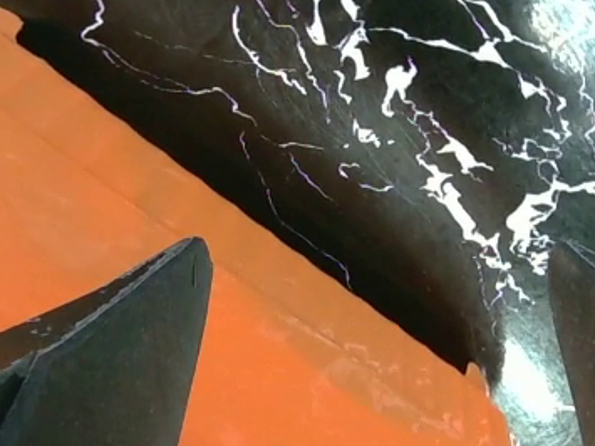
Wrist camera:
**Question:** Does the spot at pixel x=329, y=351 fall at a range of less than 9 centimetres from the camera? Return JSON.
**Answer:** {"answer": false}

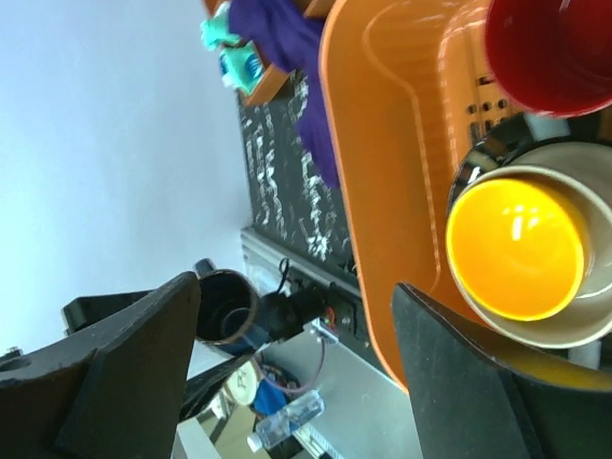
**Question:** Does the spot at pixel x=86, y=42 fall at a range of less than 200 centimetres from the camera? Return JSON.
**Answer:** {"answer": true}

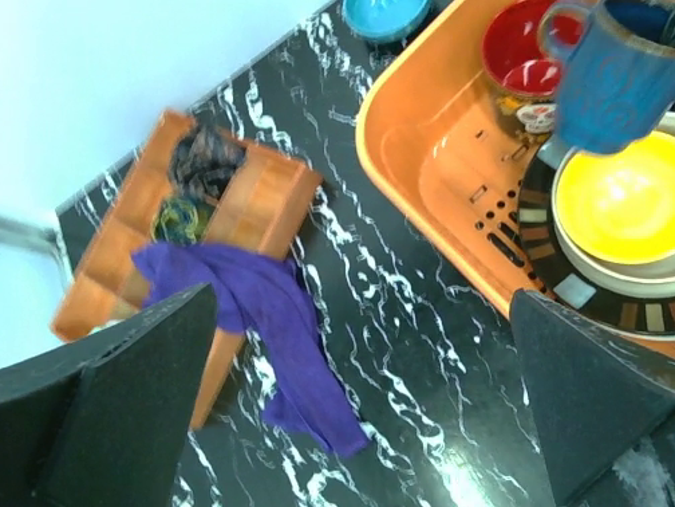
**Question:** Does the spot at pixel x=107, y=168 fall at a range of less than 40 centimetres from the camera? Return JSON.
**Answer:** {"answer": false}

